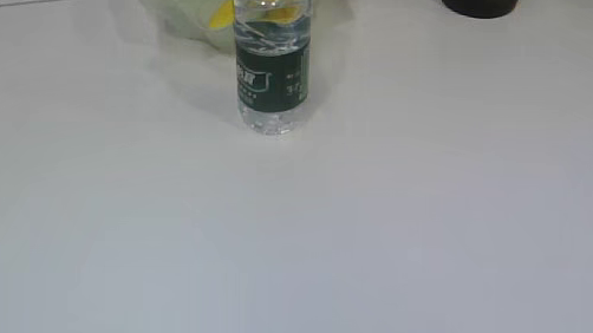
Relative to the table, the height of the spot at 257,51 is 8.4 cm.
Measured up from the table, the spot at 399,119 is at 0.0 cm.
